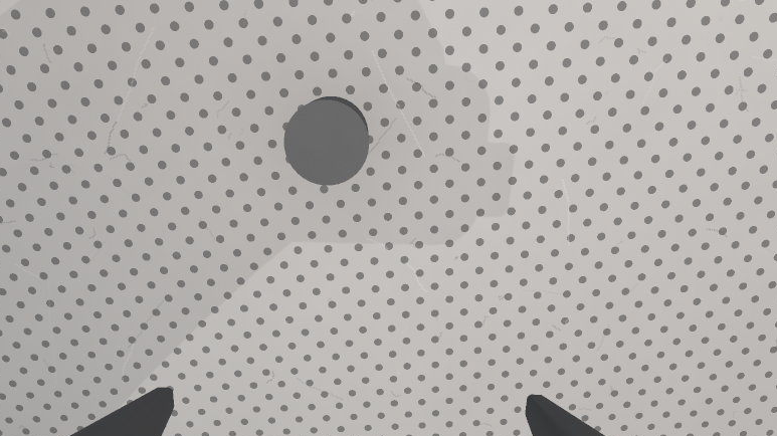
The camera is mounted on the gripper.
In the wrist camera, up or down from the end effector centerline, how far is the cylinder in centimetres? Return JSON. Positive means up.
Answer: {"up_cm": 6.2}
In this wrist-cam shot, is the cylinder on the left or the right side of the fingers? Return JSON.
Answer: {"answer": "left"}
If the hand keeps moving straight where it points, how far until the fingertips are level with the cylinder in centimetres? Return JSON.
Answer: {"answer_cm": 9.2}
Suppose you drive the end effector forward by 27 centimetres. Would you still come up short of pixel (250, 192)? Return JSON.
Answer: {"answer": false}
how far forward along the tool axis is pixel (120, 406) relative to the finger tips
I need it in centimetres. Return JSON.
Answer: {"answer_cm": 13.1}
